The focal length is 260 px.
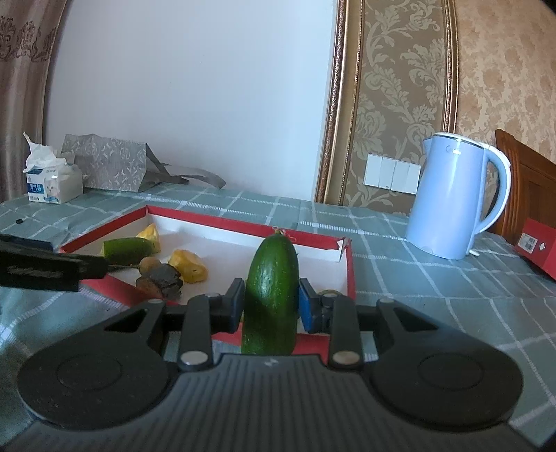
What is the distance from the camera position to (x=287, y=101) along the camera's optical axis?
0.730 metres

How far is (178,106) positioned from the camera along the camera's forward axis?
76.6 centimetres

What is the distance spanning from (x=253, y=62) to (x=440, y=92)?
583 millimetres

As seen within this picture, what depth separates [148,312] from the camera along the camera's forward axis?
3.02 inches

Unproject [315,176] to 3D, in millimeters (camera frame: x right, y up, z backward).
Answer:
(130, 133, -755)

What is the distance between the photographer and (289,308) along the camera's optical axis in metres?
0.119

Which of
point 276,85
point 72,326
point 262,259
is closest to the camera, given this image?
point 262,259

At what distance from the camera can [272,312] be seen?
4.59 inches

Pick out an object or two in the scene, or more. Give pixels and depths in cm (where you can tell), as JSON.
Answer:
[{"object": "red box", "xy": [537, 247]}, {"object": "red-rimmed tray", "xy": [351, 274], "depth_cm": 26.3}]

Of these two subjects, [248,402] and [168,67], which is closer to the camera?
[248,402]

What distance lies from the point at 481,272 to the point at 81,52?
1.519m

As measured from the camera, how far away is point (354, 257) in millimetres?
383

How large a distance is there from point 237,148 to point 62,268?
2.360 feet

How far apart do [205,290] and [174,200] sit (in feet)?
1.060

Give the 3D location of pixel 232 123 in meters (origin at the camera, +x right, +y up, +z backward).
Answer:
(-0.119, 0.305, -0.768)

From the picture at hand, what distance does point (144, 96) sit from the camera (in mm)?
763

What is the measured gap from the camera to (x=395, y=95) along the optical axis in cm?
61.1

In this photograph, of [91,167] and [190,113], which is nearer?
[91,167]
